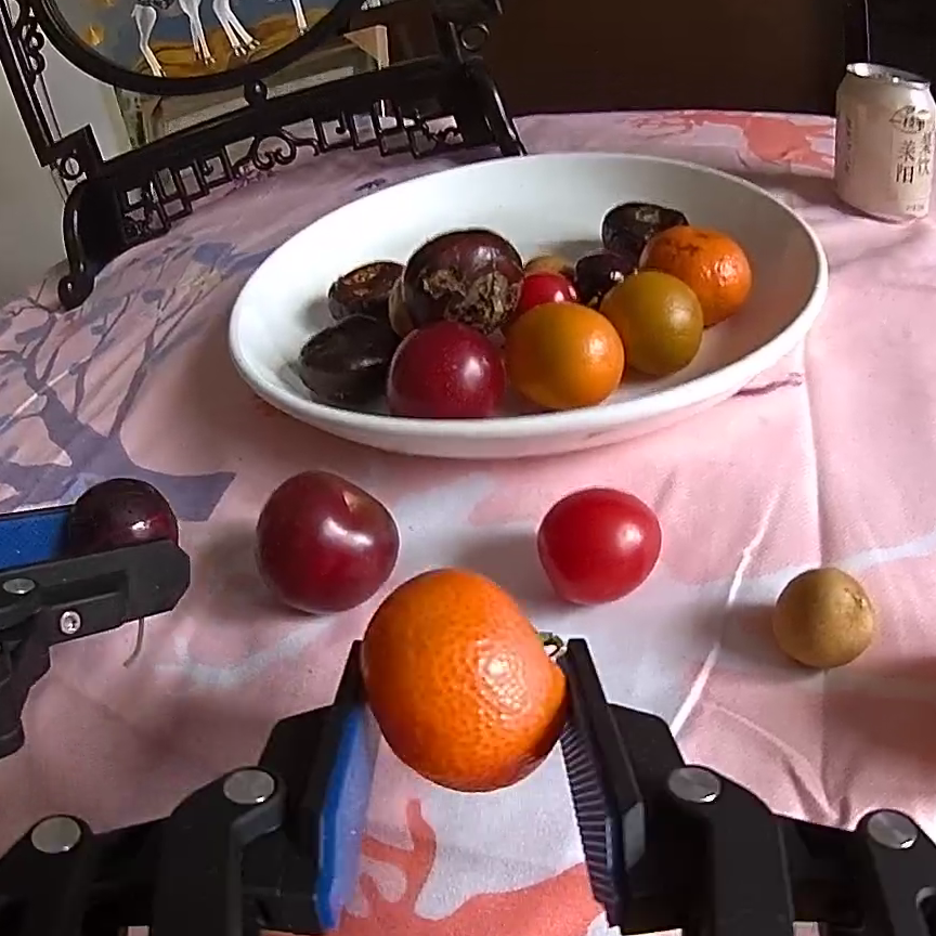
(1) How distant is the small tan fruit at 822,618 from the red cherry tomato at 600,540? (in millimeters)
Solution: 58 mm.
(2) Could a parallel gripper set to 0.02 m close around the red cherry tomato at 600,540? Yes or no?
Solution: No.
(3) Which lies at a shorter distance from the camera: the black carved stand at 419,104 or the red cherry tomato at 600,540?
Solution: The red cherry tomato.
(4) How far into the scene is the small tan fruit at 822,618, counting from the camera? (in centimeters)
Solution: 13.8 cm.
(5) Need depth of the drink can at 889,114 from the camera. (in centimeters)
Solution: 27.6 cm.
